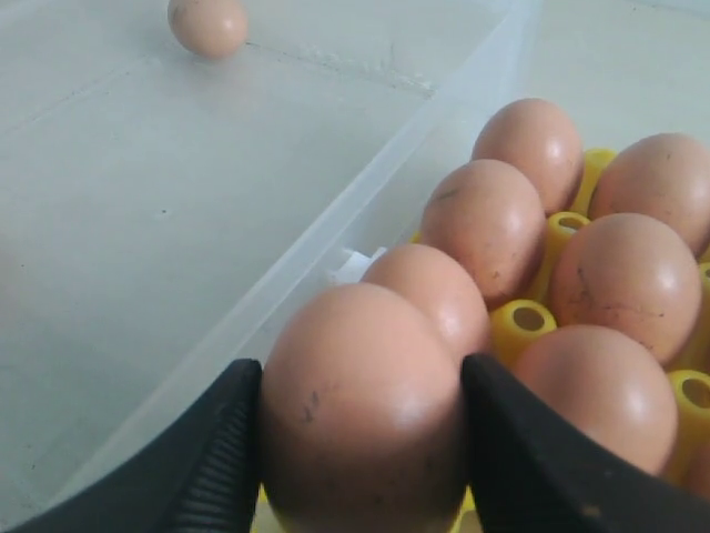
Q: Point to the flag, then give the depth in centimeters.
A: not found
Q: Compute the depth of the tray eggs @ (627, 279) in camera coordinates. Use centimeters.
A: around 15.0 cm
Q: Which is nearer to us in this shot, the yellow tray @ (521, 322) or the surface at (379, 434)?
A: the surface at (379, 434)
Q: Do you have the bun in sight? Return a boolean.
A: false
